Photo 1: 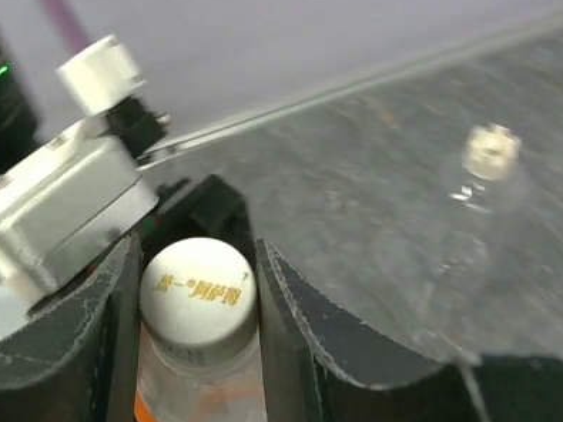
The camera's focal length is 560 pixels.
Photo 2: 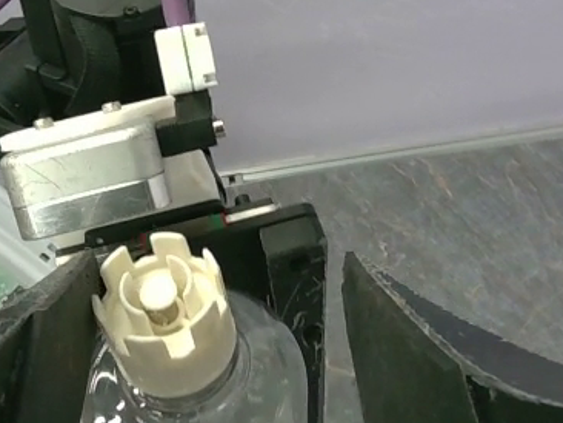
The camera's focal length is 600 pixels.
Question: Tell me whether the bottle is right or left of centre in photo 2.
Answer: left

